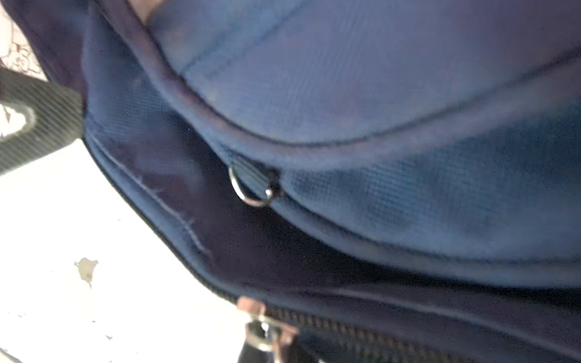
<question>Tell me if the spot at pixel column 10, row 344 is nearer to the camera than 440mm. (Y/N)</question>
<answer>Y</answer>
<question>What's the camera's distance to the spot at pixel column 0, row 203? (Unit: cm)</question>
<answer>Around 18.1cm</answer>
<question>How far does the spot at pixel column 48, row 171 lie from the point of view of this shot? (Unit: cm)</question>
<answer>Around 16.8cm</answer>
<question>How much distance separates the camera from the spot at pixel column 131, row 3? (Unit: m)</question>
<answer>Around 0.065m</answer>
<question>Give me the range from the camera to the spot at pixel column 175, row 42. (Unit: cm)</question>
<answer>Around 6.2cm</answer>
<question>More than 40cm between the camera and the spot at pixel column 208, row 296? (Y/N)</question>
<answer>N</answer>
